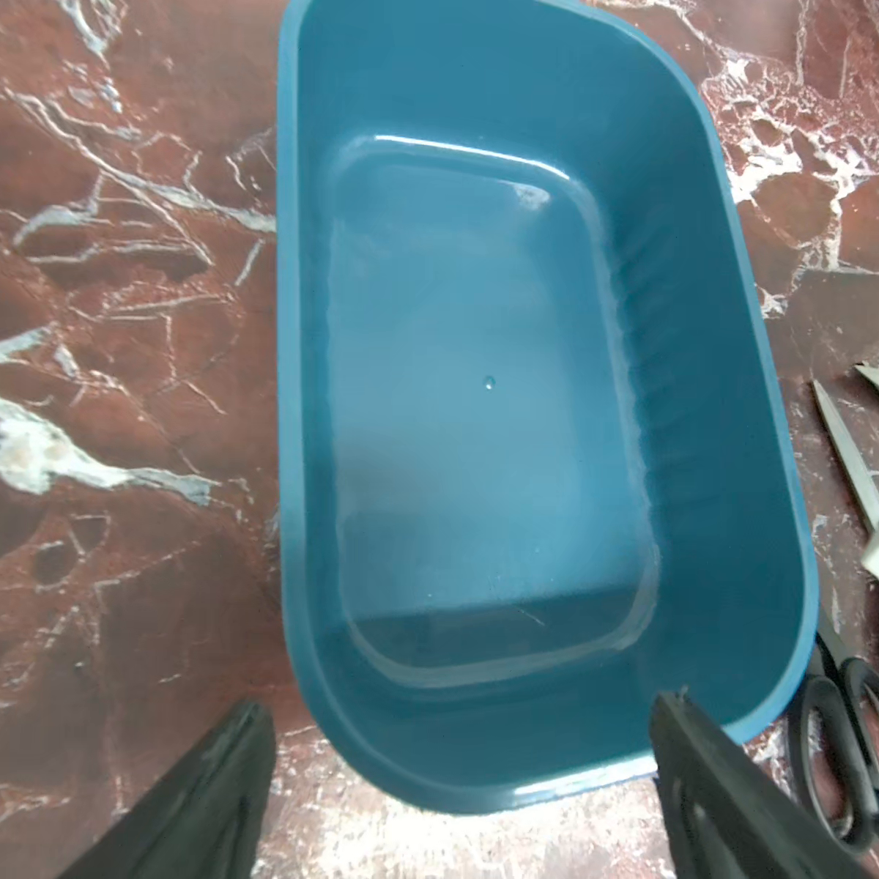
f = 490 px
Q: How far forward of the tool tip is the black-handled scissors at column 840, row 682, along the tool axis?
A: 9.3 centimeters.
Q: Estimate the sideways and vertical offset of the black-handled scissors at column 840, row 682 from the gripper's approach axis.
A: Right 17.6 centimeters, down 11.0 centimeters.
